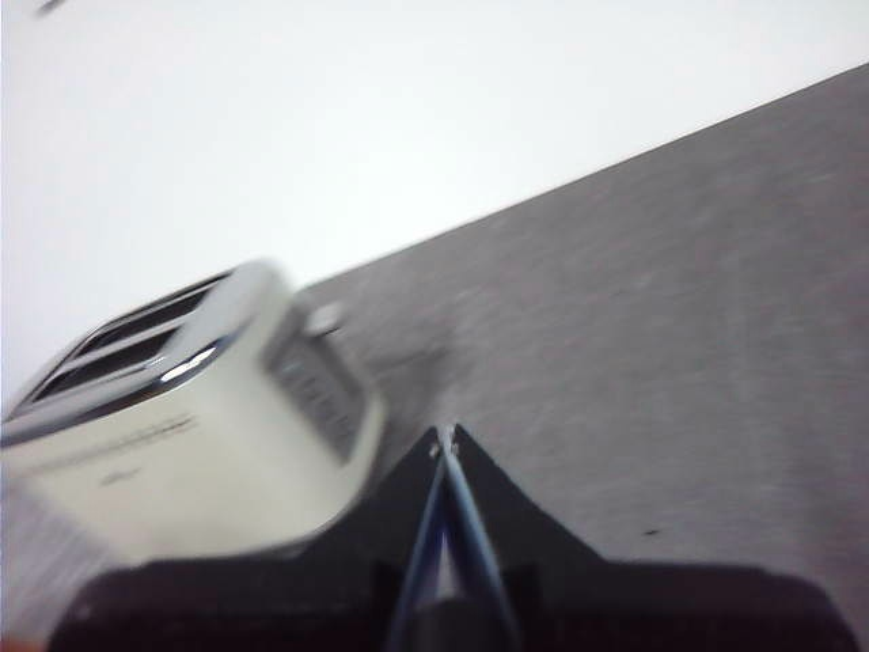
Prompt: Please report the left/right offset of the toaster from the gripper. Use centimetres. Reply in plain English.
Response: Maybe 16.9 cm left.

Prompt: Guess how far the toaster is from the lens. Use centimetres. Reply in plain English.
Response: Around 38.8 cm.

